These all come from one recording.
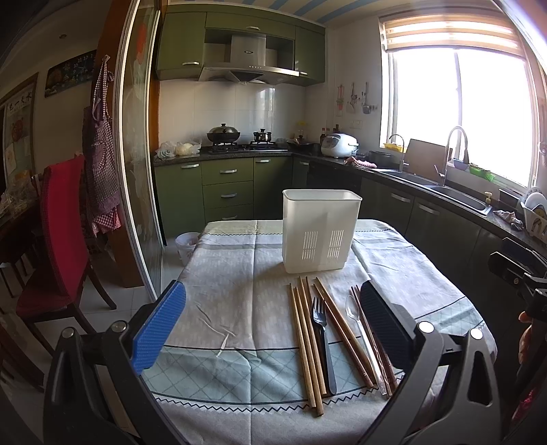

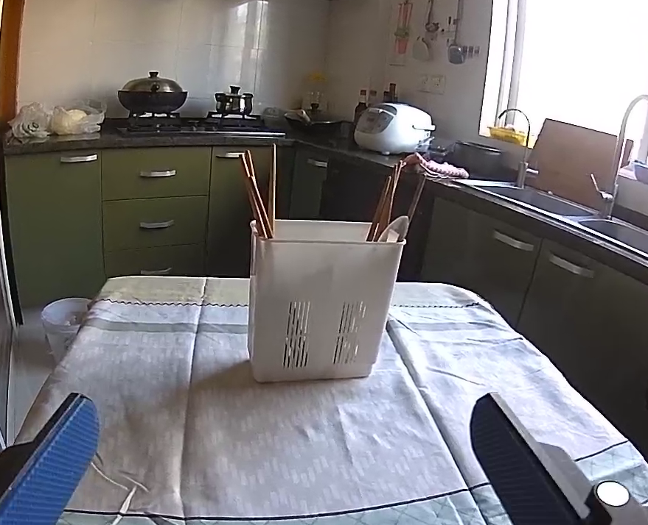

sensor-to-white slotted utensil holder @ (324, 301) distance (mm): 432
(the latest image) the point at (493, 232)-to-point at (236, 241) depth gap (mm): 891
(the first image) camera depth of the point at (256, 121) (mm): 2181
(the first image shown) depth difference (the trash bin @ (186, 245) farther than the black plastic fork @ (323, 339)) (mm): 1335
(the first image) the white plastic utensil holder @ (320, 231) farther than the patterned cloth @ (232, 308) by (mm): 53
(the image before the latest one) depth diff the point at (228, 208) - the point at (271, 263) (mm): 1462
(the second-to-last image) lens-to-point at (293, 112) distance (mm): 2318
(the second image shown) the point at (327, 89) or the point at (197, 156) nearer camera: point at (197, 156)
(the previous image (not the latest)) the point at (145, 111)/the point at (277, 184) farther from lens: point at (277, 184)
